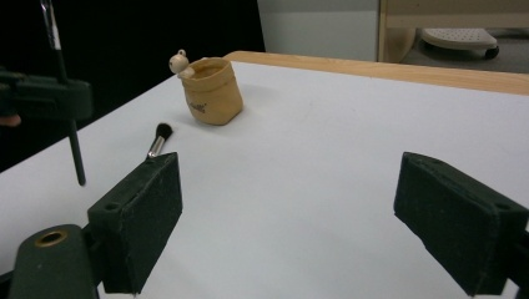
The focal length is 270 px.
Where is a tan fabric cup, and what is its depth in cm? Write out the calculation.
Location: (213, 97)
Edges: (186, 99), (236, 84)
Size in the image = √((236 − 186)² + (99 − 84)²) = 52 px
True size ≈ 7.5 cm
Depth = focal length × true size ÷ size in the image = 270 × 7.5 ÷ 52 = 38.9 cm
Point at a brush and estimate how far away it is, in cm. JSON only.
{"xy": [164, 130], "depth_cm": 40.1}
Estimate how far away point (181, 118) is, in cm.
44.0
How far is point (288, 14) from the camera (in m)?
1.550
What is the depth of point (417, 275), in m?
0.190
